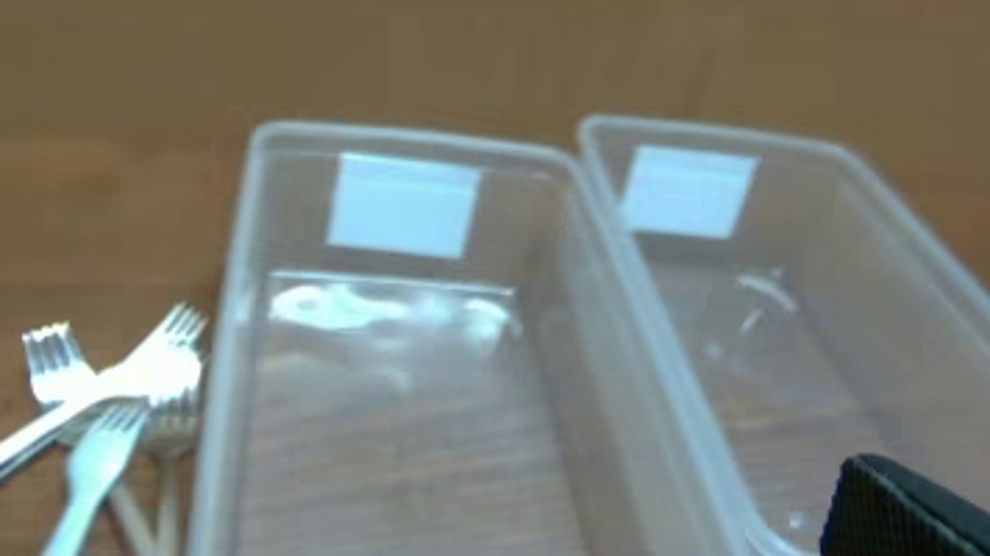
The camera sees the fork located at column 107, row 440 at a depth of 16.2 inches.
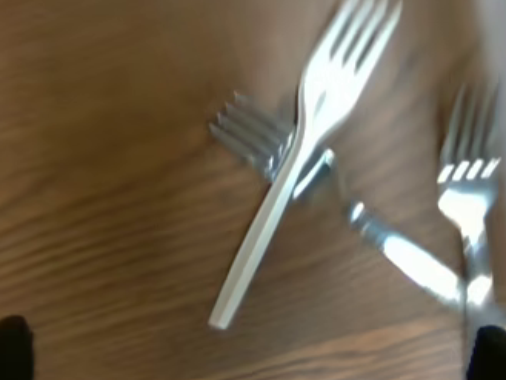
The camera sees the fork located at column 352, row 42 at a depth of 8.8 inches.
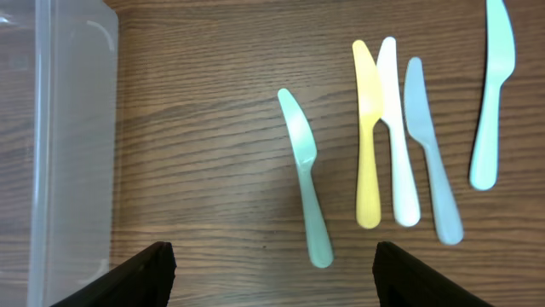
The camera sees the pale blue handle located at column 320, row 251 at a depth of 10.3 inches.
